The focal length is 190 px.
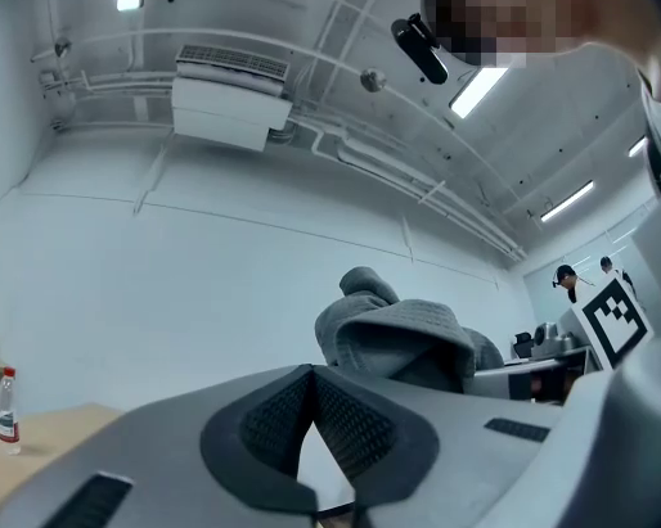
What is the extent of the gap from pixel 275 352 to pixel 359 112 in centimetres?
274.5

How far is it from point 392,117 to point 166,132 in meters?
2.654

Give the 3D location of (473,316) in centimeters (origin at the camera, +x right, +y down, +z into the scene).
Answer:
(203.1, 72.3, 238.2)

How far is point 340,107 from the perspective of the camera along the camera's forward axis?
2016mm

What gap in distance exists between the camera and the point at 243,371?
39.62 inches

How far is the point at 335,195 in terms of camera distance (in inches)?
82.24

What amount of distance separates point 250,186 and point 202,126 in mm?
716

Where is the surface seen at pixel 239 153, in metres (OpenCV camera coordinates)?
(-0.943, -1.192, 1.786)

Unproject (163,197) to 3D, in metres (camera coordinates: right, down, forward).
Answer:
(-1.327, -0.557, 1.209)

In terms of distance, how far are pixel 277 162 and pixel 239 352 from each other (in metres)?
1.901

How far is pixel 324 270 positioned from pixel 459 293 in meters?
2.025

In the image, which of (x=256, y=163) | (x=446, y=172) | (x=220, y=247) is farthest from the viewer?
(x=446, y=172)

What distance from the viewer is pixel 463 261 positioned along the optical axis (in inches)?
113.38

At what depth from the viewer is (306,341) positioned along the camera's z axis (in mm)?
1269

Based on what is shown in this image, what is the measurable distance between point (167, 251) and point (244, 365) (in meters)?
0.939

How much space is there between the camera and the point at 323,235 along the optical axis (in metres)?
1.746

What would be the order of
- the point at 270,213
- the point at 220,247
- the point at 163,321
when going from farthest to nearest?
the point at 270,213 > the point at 220,247 > the point at 163,321

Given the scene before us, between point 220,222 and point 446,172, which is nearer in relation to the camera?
point 220,222

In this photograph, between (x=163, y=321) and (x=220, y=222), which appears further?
(x=220, y=222)

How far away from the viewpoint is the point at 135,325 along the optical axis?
808 millimetres

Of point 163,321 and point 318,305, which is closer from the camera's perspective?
point 163,321

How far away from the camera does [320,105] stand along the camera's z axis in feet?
5.307

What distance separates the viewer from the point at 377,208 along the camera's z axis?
2335 mm
